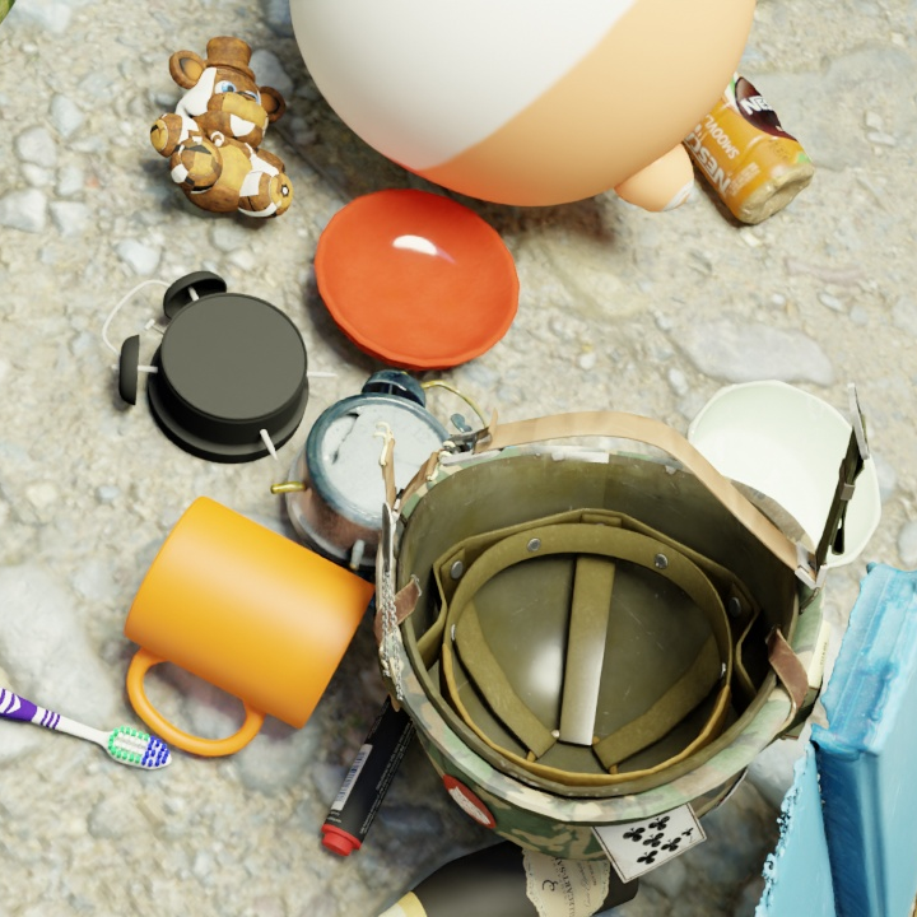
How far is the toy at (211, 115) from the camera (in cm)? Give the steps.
Opposite edges: (221, 36), (221, 212)
True size ≈ 10.5 cm
Size in pixels = 212 − 36 = 176 px
Focal length ≈ 1170 px
Distance = focal length × true size ÷ size in pixels = 1170 × 10.5 ÷ 176 = 69.8 cm
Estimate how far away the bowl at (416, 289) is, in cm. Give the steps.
Opposite edges: (315, 280), (519, 280)
True size ≈ 12.0 cm
Size in pixels = 519 − 315 = 204 px
Distance = focal length × true size ÷ size in pixels = 1170 × 12.0 ÷ 204 = 68.8 cm
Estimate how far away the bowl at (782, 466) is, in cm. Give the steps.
Opposite edges: (710, 397), (869, 543)
True size ≈ 12.3 cm
Size in pixels = √((869 − 710)² + (543 − 397)²) = 216 px
Distance = focal length × true size ÷ size in pixels = 1170 × 12.3 ÷ 216 = 66.6 cm
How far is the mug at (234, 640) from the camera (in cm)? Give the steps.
Opposite edges: (283, 535), (172, 746)
True size ≈ 11.5 cm
Size in pixels = √((283 − 172)² + (746 − 535)²) = 238 px
Distance = focal length × true size ÷ size in pixels = 1170 × 11.5 ÷ 238 = 56.5 cm
